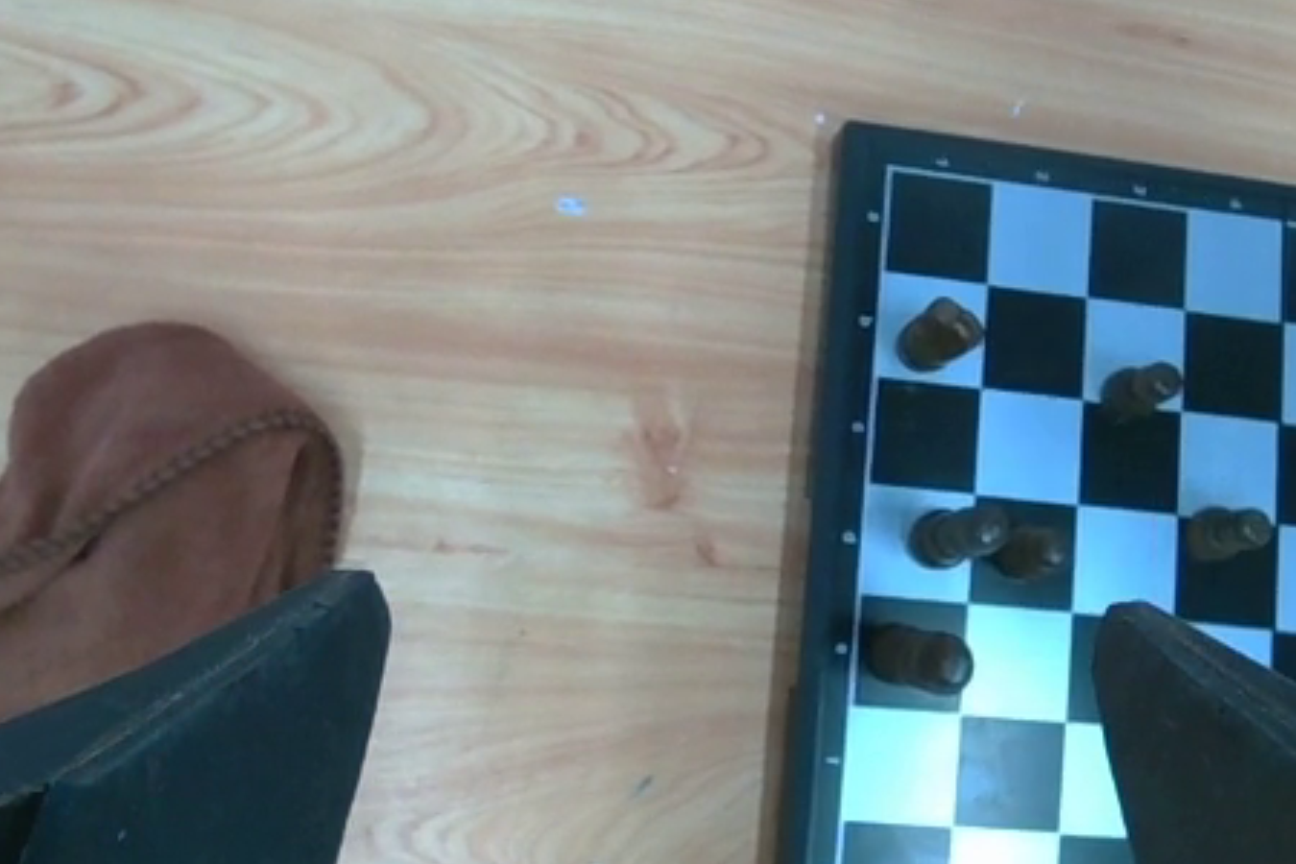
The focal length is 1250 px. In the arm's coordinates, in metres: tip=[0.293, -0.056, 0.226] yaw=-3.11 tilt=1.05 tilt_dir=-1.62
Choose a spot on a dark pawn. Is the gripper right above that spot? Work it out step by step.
Dark pawn: pixel (946, 335)
Going straight down, the gripper lands at: (638, 652)
Offset right in the picture: about 0.078 m
Offset up in the picture: about 0.085 m
Picture right, in the arm's axes = (cos(yaw), sin(yaw)) = (cos(-3.11), sin(-3.11)) = (-1.000, -0.032)
Picture up, in the arm's axes = (-sin(yaw), cos(yaw)) = (0.032, -1.000)
Move = offset right * picture right + offset up * picture up = 0.078 * (-1.000, -0.032) + 0.085 * (0.032, -1.000) = (-0.075, -0.087) m
New position = tip + move = (0.293, -0.056) + (-0.075, -0.087) = (0.218, -0.143) m
Length of the move = sqrt((-0.075)^2 + (-0.087)^2) = 0.115 m
Lined up (within 0.02 m)? 0.115 >= 0.02, so no
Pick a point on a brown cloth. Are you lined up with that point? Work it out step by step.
Brown cloth: pixel (156, 516)
Going straight down, the gripper lands at: (638, 652)
Offset right in the picture: about -0.122 m
Offset up in the picture: about 0.030 m
Picture right, in the arm's axes = (cos(yaw), sin(yaw)) = (cos(-3.11), sin(-3.11)) = (-1.000, -0.032)
Picture up, in the arm's axes = (-sin(yaw), cos(yaw)) = (0.032, -1.000)
Move = offset right * picture right + offset up * picture up = -0.122 * (-1.000, -0.032) + 0.030 * (0.032, -1.000) = (0.123, -0.026) m
New position = tip + move = (0.293, -0.056) + (0.123, -0.026) = (0.416, -0.082) m
Length of the move = sqrt(0.123^2 + (-0.026)^2) = 0.126 m
Lined up (within 0.02 m)? 0.126 >= 0.02, so no
